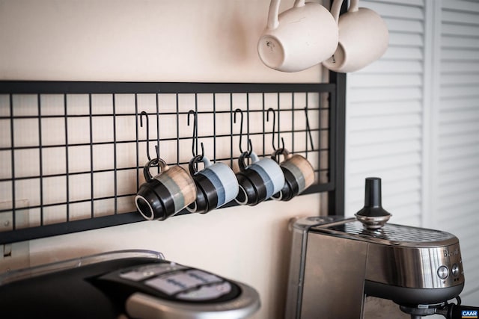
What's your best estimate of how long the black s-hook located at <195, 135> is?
6.5cm
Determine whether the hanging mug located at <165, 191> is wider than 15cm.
No
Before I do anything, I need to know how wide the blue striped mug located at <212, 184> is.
6.6cm
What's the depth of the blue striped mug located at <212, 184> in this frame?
118.5cm
